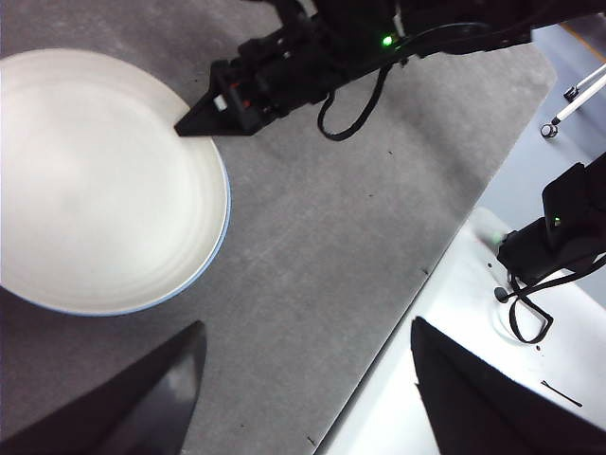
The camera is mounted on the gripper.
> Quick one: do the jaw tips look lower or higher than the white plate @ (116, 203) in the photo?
lower
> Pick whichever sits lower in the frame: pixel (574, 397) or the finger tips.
pixel (574, 397)
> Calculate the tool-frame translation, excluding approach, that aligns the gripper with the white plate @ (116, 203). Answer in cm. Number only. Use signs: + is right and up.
[-14.8, -2.6]
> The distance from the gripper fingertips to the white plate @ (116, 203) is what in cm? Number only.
25.8
